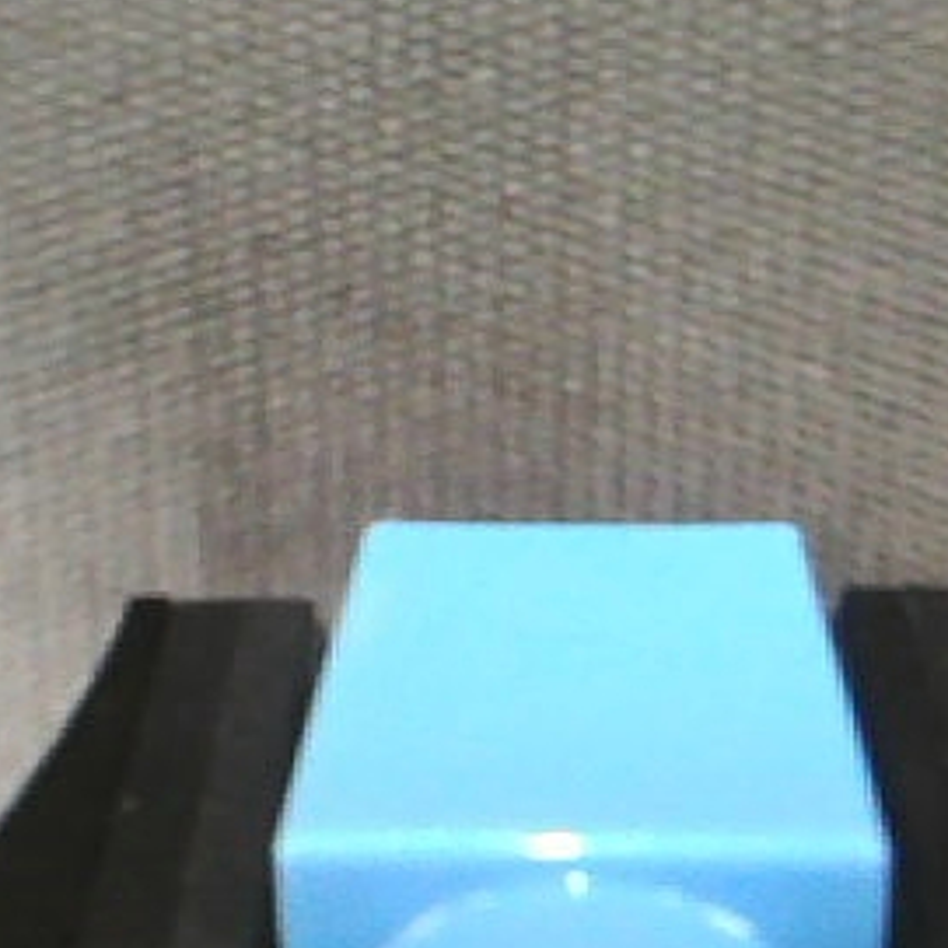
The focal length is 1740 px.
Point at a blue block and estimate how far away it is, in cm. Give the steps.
Pixel: (582, 844)
Edges: (278, 836), (886, 836)
Apparent span = 886 - 278 = 608 px
Physical span ≈ 2.8 cm
Distance = focal length · physical span / apparent span = 1740 · 2.8 / 608 = 8.0 cm
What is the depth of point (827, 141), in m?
0.136
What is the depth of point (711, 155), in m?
0.136
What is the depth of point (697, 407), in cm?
14.1
